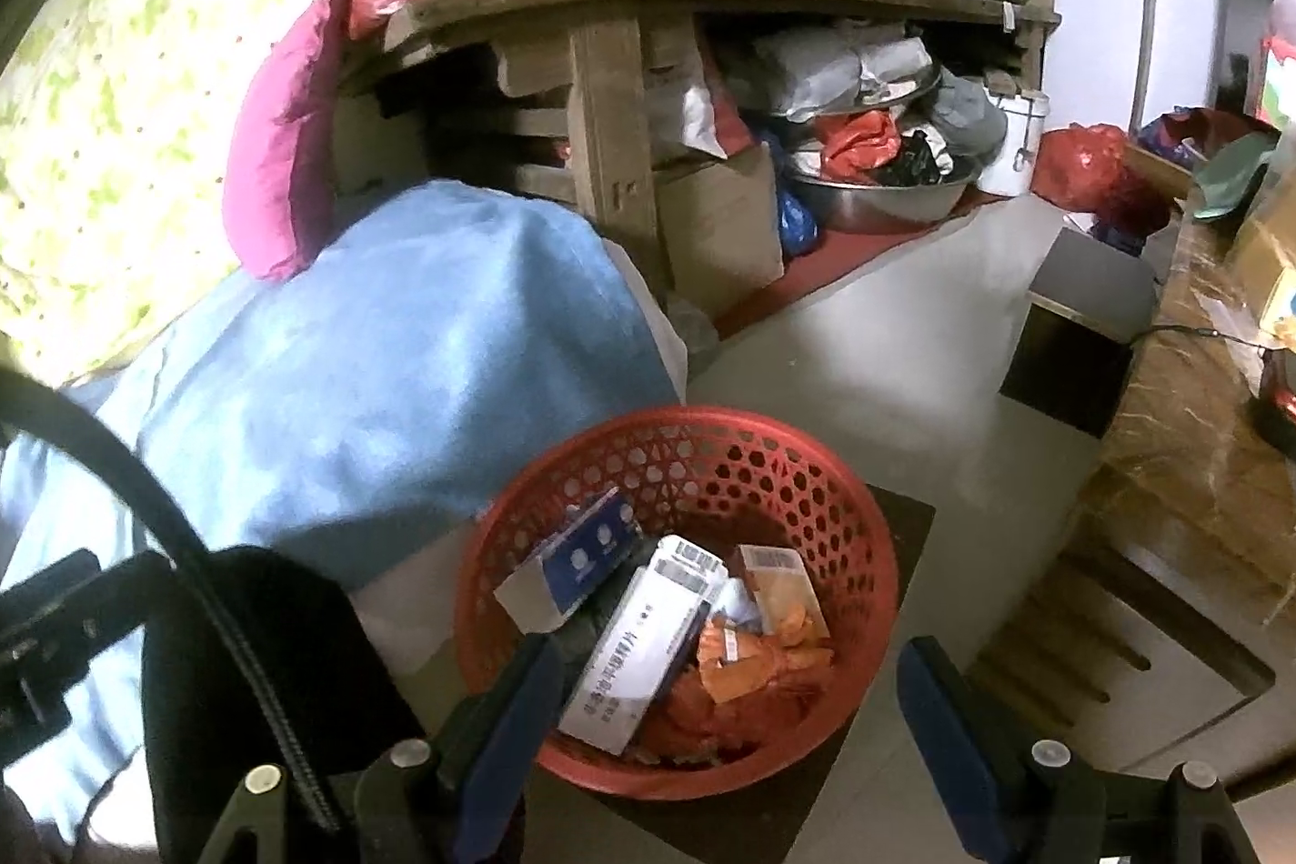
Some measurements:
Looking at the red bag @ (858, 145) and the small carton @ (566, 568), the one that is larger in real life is the red bag.
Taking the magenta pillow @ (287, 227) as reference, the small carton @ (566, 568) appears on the right side in the photo.
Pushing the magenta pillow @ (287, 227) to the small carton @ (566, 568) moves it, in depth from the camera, closer
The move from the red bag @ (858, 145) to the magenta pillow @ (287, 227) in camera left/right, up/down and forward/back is 31.3 inches to the left, 17.0 inches down and 22.2 inches back.
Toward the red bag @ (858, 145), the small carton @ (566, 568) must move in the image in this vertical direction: up.
